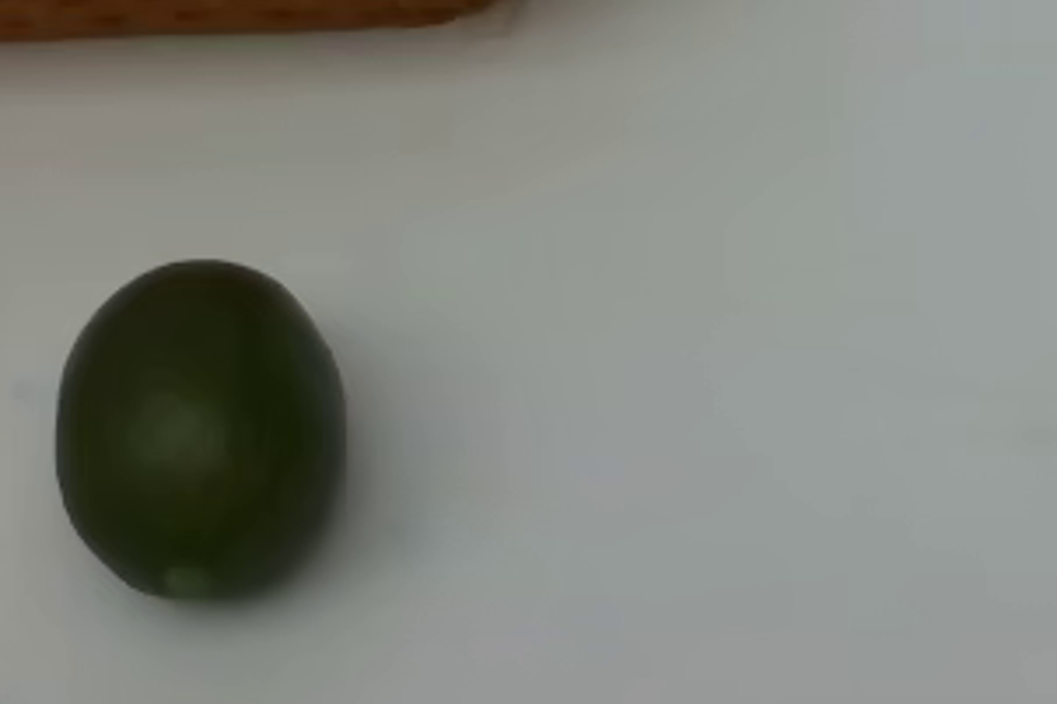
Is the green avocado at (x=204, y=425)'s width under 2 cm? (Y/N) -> N
